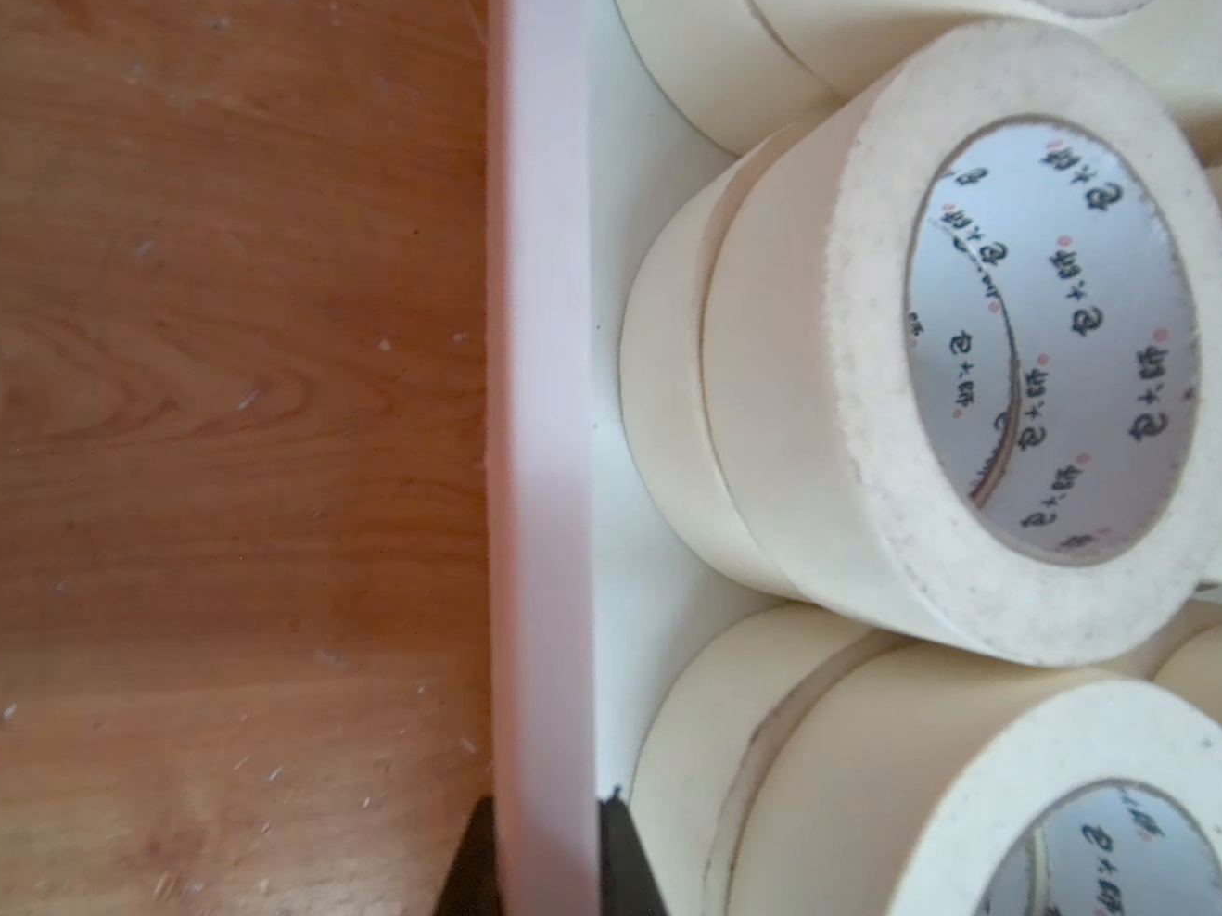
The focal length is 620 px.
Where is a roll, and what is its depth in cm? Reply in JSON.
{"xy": [972, 317], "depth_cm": 14.6}
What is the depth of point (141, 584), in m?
0.131
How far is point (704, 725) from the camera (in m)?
0.131
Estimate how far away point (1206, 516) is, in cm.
12.2
